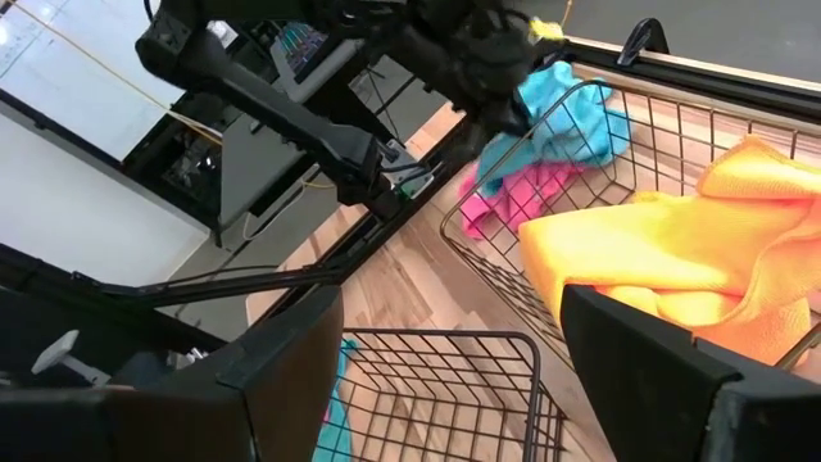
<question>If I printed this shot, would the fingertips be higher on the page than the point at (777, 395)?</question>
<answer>yes</answer>
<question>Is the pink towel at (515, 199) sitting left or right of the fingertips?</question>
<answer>right</answer>
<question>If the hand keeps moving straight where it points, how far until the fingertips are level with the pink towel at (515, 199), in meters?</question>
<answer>0.410 meters</answer>
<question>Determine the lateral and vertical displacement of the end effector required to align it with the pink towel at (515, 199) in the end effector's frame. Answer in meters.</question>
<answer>0.110 meters right, 0.090 meters down</answer>
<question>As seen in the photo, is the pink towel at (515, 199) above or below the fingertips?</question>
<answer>above</answer>
